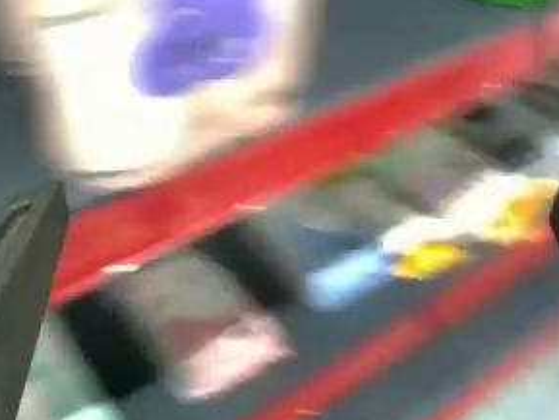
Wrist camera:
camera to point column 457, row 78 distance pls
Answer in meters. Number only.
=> 0.457
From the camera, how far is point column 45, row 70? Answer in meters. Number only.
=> 0.265
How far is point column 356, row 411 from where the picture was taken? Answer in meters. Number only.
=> 1.074
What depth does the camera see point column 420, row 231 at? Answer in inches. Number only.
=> 33.1
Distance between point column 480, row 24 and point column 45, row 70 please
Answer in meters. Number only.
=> 0.341
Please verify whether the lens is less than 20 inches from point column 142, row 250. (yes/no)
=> Yes
